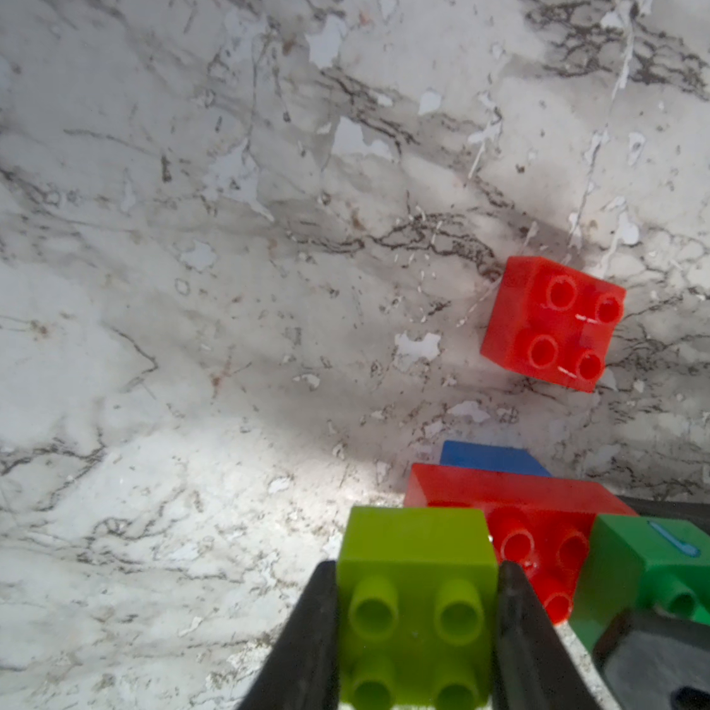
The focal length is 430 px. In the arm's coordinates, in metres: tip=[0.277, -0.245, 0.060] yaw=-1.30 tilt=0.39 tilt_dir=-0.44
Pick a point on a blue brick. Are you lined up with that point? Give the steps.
Blue brick: pixel (460, 453)
Where the gripper would land: (409, 579)
Offset right in the picture ≈ 0.027 m
Offset up in the picture ≈ 0.008 m
Picture right, in the arm's axes = (cos(yaw), sin(yaw)) = (cos(-1.30), sin(-1.30)) = (0.267, -0.964)
Picture up, in the arm's axes = (-sin(yaw), cos(yaw)) = (0.964, 0.267)
Move = offset right × picture right + offset up × picture up = 0.027 × (0.267, -0.964) + 0.008 × (0.964, 0.267) = (0.015, -0.024) m
Target = tip + move = (0.277, -0.245) + (0.015, -0.024) = (0.292, -0.269) m
Distance to move = √(0.015² + (-0.024)²) = 0.028 m
Lined up (within 0.02 m)? 0.028 ≥ 0.02, so no
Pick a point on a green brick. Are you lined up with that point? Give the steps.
Green brick: pixel (653, 566)
Where the gripper would land: (409, 579)
Offset right in the picture ≈ 0.053 m
Offset up in the picture ≈ 0.002 m
Picture right, in the arm's axes = (cos(yaw), sin(yaw)) = (cos(-1.30), sin(-1.30)) = (0.267, -0.964)
Picture up, in the arm's axes = (-sin(yaw), cos(yaw)) = (0.964, 0.267)
Move = offset right × picture right + offset up × picture up = 0.053 × (0.267, -0.964) + 0.002 × (0.964, 0.267) = (0.016, -0.051) m
Target = tip + move = (0.277, -0.245) + (0.016, -0.051) = (0.293, -0.296) m
Distance to move = √(0.016² + (-0.051)²) = 0.053 m
Lined up (within 0.02 m)? 0.053 ≥ 0.02, so no
